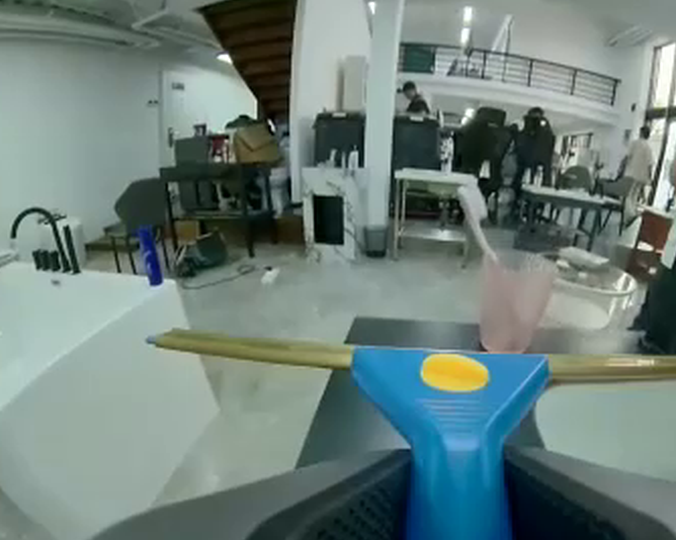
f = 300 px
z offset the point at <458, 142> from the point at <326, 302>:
65 centimeters
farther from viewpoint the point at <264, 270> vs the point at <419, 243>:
the point at <419, 243>
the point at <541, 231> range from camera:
294 centimeters
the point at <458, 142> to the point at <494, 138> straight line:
40 centimeters
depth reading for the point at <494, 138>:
287 centimeters
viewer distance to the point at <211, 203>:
401 centimeters
